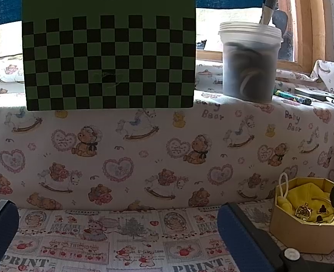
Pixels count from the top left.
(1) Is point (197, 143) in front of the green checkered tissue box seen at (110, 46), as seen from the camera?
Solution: no
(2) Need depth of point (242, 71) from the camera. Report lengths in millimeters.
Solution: 296 mm
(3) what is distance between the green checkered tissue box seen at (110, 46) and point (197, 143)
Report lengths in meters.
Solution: 0.149 m
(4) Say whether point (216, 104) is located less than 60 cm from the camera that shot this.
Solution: yes
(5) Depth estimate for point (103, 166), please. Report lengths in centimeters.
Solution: 26.8 cm
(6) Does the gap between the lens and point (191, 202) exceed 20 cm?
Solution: yes
